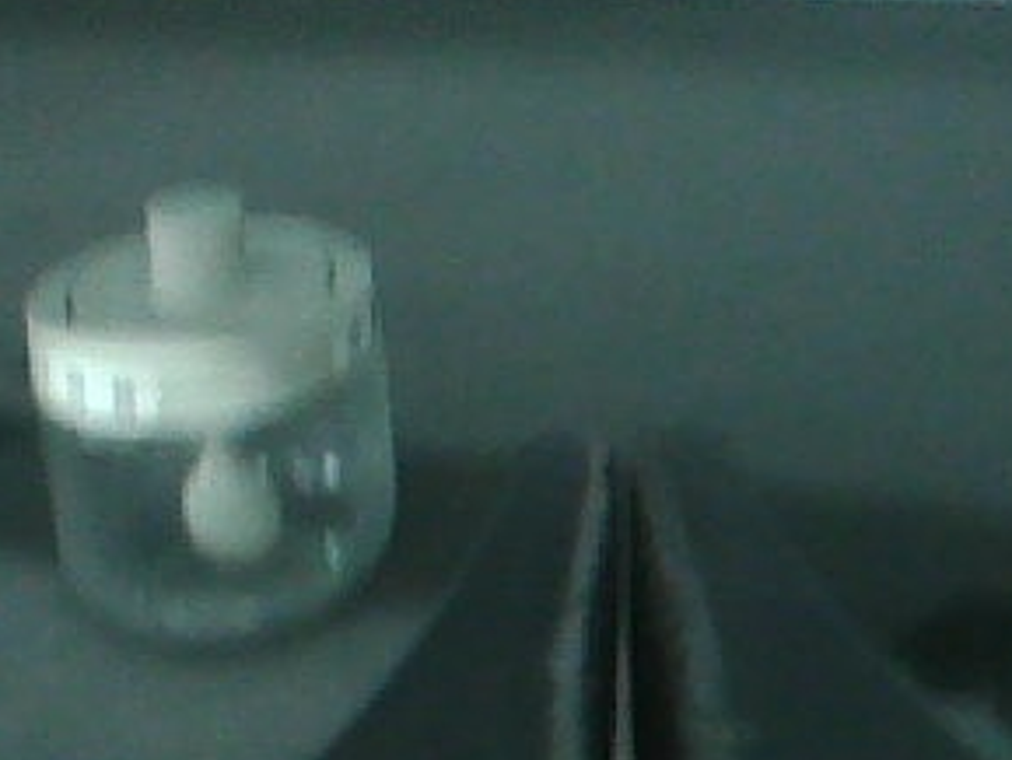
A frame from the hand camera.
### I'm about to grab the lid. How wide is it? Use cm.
7.8 centimeters

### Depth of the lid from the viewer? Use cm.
39.0 centimeters

